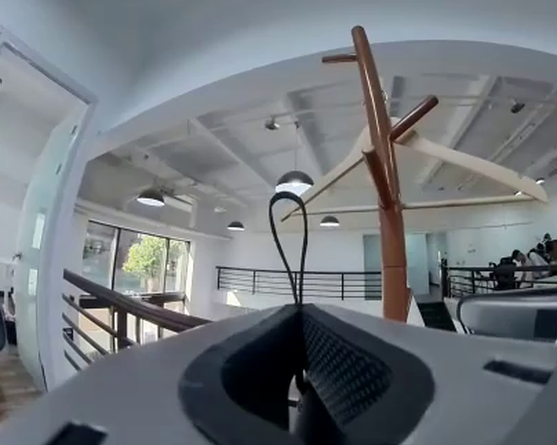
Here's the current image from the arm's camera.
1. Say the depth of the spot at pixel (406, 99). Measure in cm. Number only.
246.8
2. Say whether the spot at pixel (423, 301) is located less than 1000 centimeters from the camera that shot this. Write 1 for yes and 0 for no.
1
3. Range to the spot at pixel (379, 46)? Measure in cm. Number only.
66.6
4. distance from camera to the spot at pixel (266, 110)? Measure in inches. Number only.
113.6
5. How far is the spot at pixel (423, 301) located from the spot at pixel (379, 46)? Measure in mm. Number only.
6765
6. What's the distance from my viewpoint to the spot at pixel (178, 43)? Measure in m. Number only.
1.374
